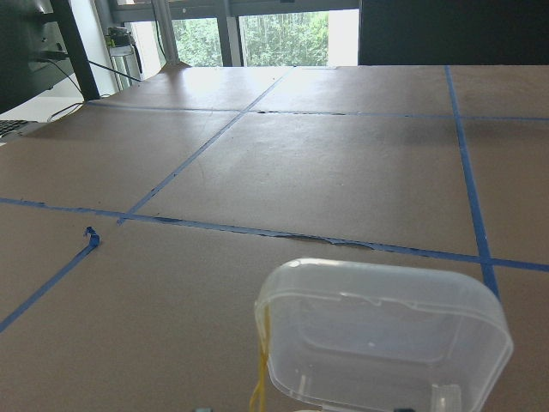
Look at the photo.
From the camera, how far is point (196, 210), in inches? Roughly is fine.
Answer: Its depth is about 19 in.
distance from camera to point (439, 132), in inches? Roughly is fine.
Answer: Estimated at 25 in.
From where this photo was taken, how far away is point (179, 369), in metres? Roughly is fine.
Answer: 0.30 m, roughly.
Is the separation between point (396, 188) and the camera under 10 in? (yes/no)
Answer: No
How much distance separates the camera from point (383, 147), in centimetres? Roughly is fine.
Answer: That's 62 cm.
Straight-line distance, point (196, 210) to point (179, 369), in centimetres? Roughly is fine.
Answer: Roughly 23 cm.
